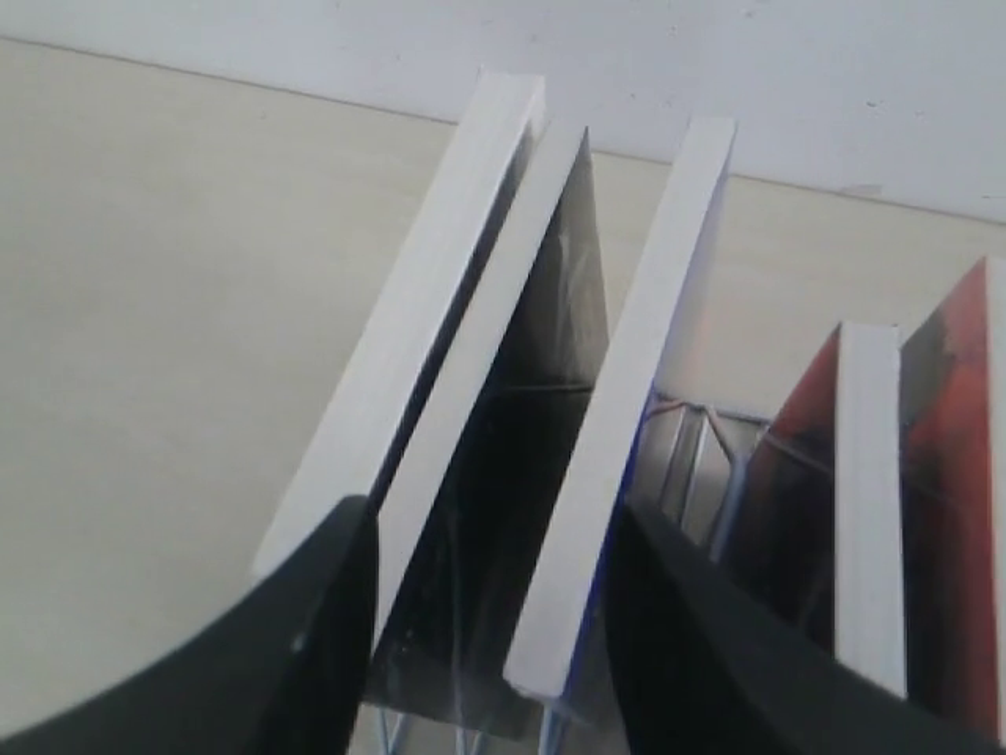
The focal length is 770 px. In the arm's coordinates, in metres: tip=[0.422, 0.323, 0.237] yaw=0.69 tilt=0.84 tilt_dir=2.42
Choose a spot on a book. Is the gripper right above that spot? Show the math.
Book: pixel (371, 412)
Going straight down, the gripper lands at: (520, 585)
Offset right in the image: about -0.032 m
Offset up in the image: about 0.035 m
Image right, in the arm's axes = (cos(yaw), sin(yaw)) = (cos(0.69), sin(0.69)) = (0.771, 0.637)
Image up, in the arm's axes = (-sin(yaw), cos(yaw)) = (-0.637, 0.771)
Move = offset right * image right + offset up * image up = -0.032 * (0.771, 0.637) + 0.035 * (-0.637, 0.771) = (-0.047, 0.007) m
Goal = tip + move = (0.422, 0.323) + (-0.047, 0.007) = (0.375, 0.330) m
Length of the move = sqrt((-0.047)^2 + 0.007^2) = 0.048 m
Lined up (within 0.02 m)? 0.048 >= 0.02, so no
